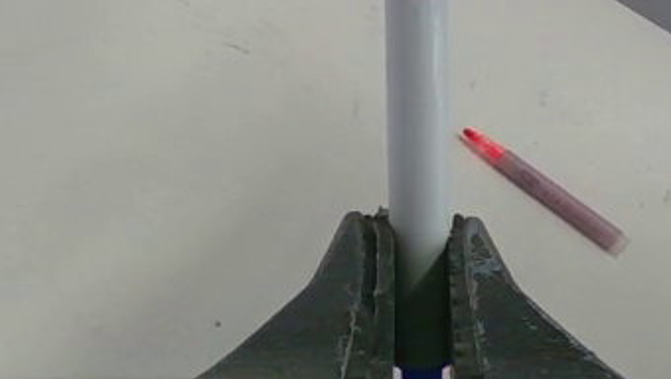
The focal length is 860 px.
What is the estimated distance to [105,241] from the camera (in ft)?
1.119

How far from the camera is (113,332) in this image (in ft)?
1.042

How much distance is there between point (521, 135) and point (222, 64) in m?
0.171

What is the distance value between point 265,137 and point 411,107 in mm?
284

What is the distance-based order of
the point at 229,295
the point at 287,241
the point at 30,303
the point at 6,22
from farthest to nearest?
1. the point at 6,22
2. the point at 287,241
3. the point at 229,295
4. the point at 30,303

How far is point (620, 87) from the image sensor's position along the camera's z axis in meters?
0.551

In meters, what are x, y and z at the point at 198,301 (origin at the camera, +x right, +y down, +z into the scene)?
(-0.051, 0.042, 0.337)

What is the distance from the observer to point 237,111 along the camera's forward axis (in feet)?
1.358

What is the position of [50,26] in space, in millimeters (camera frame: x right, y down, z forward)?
(-130, -76, 409)

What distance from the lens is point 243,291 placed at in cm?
34.7

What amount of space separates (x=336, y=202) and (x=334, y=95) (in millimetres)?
74

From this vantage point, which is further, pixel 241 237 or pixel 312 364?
pixel 241 237

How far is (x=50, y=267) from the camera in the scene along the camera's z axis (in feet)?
1.071

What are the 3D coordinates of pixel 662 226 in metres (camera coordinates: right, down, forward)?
(0.184, 0.021, 0.467)

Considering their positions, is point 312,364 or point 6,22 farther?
point 6,22

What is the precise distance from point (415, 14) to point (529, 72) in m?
0.414

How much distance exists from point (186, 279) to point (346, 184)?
0.096 meters

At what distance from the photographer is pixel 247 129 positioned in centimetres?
40.9

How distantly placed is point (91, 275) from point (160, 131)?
0.273ft

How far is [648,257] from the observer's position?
17.54 inches

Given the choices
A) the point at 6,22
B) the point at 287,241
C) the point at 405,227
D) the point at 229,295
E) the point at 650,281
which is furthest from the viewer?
the point at 650,281

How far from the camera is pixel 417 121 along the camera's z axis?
127 mm
